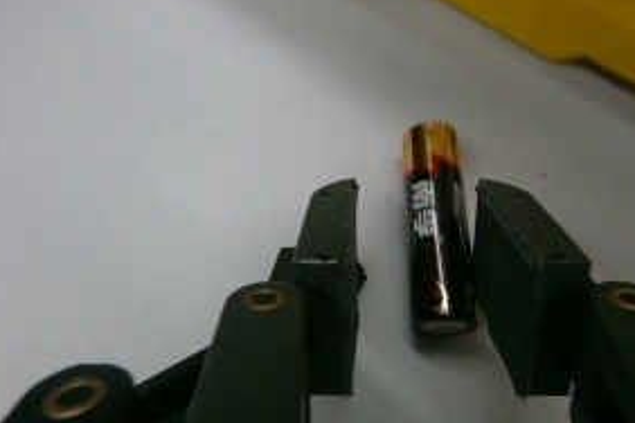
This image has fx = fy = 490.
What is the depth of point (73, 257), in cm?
10.9
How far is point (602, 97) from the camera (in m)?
0.14
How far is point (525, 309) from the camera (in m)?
0.07
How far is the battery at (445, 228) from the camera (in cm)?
8.8
